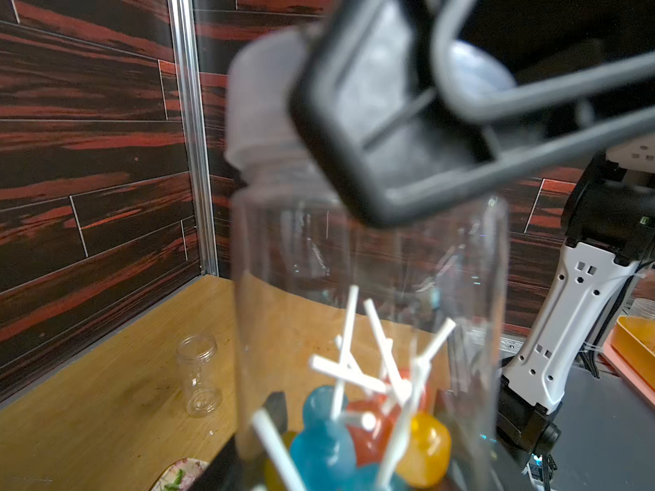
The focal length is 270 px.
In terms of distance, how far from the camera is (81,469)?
1.273ft

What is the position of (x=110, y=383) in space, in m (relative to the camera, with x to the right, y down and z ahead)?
(-0.362, 0.218, 0.500)

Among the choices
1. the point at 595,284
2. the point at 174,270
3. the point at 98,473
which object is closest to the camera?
the point at 595,284

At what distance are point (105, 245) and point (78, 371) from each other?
0.212 meters

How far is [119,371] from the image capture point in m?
0.520

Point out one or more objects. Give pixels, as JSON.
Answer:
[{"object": "candies", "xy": [335, 441]}, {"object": "clear jar", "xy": [368, 272]}]

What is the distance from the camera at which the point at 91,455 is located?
15.84 inches

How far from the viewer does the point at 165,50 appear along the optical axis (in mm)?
642

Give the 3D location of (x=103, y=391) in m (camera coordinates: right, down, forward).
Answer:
(-0.362, 0.224, 0.486)

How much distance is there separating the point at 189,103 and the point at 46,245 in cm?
39.8

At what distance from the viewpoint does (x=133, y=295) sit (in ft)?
2.148

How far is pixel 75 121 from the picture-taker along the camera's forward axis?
511 mm

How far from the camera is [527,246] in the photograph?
21.97 inches

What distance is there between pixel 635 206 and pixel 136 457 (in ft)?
2.132

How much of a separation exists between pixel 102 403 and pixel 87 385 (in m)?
0.052

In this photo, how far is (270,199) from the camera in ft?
0.179

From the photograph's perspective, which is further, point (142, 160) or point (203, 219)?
point (203, 219)

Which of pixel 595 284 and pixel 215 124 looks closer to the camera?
pixel 595 284
